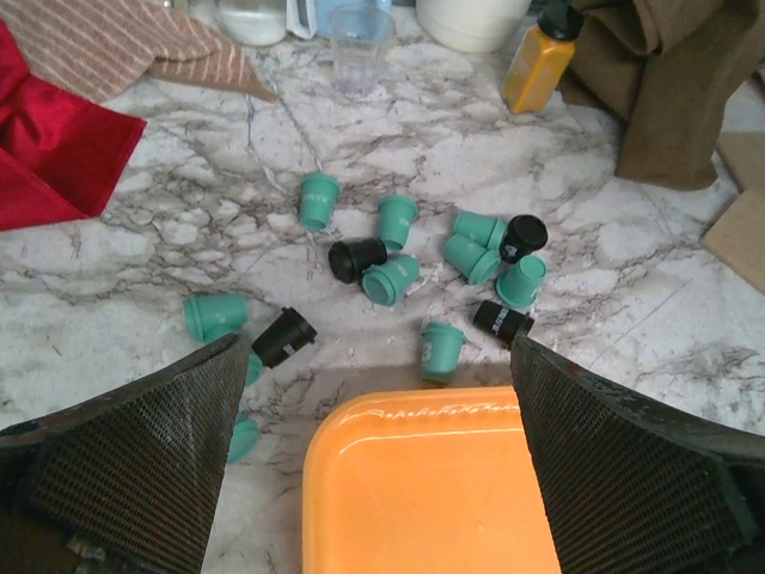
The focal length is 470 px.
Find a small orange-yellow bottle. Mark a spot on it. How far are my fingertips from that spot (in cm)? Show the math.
Where the fingertips would meet: pixel (362, 345), depth ~ 15.0 cm
Small orange-yellow bottle: pixel (545, 53), depth ~ 46.0 cm
Ahead = object depth - fingertip depth = 46.0 - 15.0 = 31.0 cm
Right of the fingertips ~ 16.8 cm
Down from the fingertips ~ -25.1 cm
Total distance = sqrt(ahead**2 + right**2 + down**2) = sqrt(31.0**2 + 16.8**2 + (-25.1)**2) = 43.3 cm
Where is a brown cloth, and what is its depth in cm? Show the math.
Location: (665, 62)
Opposite edges: (563, 95), (729, 95)
Size in the image = 729 - 563 = 166 px
Actual size ~ 16.9 cm
Distance = focal length * actual size / size in the image = 470 * 16.9 / 166 = 47.8 cm
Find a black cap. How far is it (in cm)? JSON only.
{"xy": [558, 20], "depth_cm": 44.7}
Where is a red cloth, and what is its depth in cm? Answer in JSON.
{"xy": [67, 148], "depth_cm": 41.5}
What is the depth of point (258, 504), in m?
0.31
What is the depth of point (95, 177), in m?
0.41
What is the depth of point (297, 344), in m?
0.34
